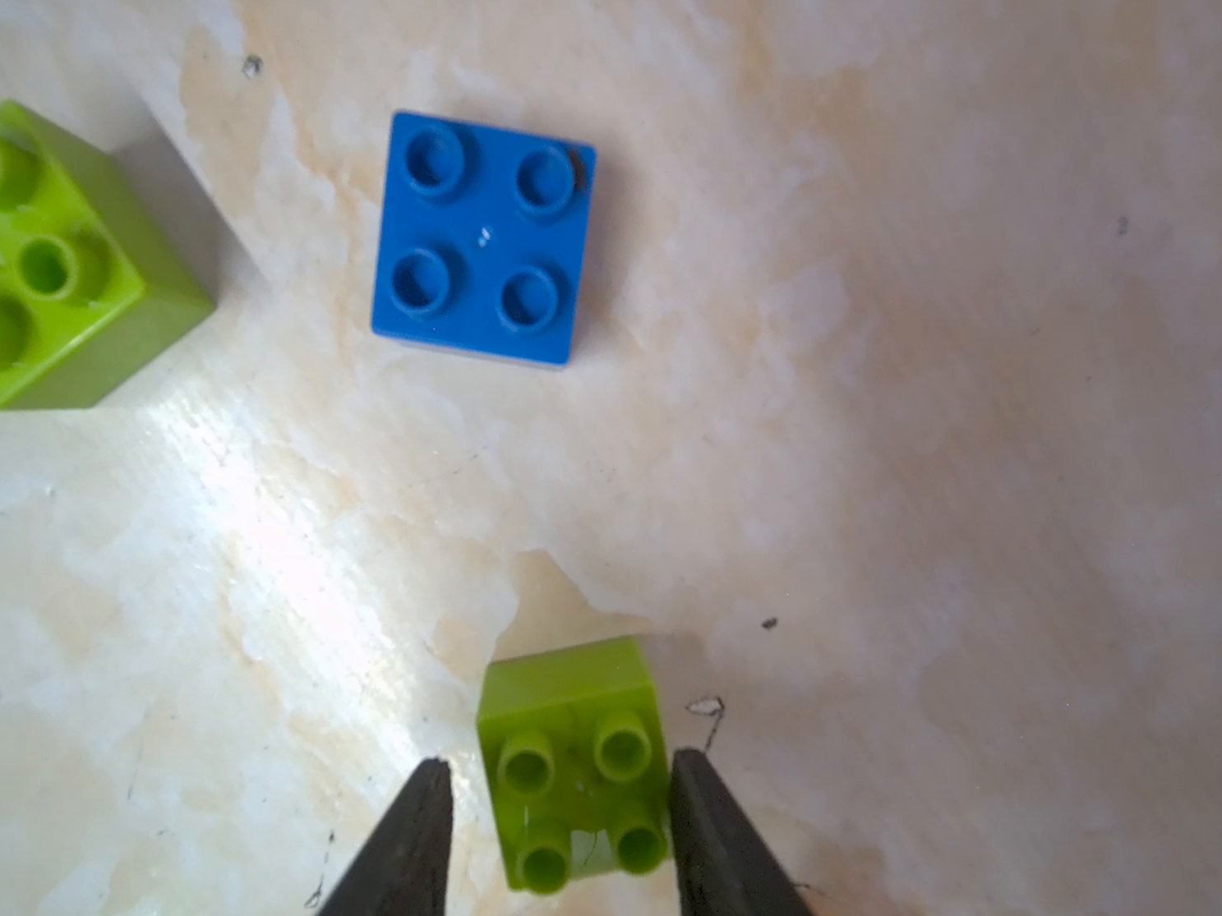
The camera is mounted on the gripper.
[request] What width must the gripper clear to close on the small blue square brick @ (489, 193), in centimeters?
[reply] Maybe 3.1 centimeters.
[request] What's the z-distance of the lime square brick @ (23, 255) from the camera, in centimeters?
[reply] About 8.2 centimeters from the camera.
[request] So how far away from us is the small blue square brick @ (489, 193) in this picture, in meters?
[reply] That's 0.087 meters.
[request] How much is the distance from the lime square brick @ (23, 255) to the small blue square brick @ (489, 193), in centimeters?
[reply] My estimate is 7.0 centimeters.
